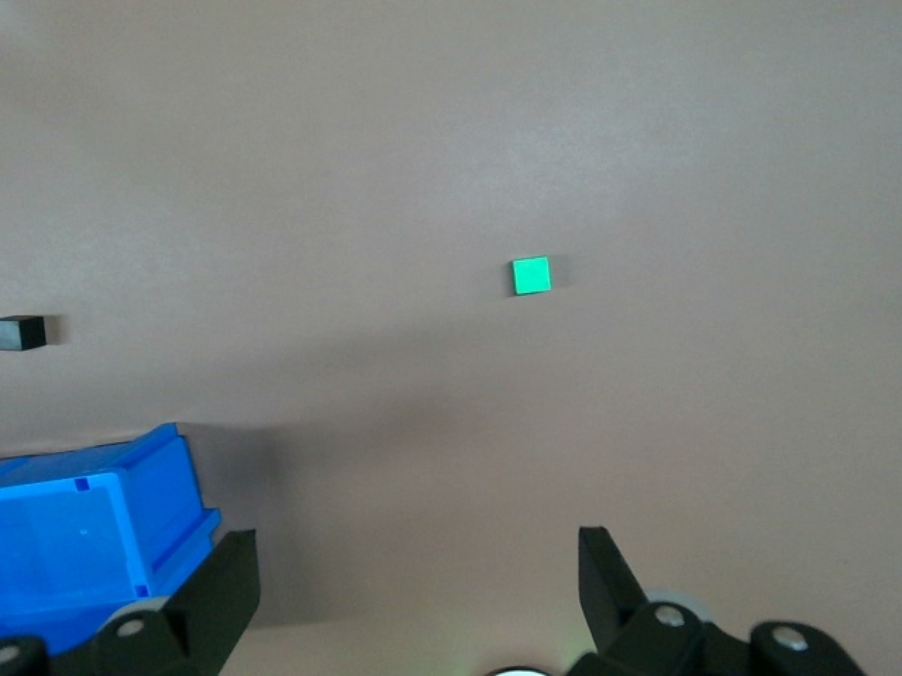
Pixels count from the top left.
the green cube left or right of hand = right
Cam-frame gripper up/down to face the green cube = up
the green cube camera depth (inches) = 22
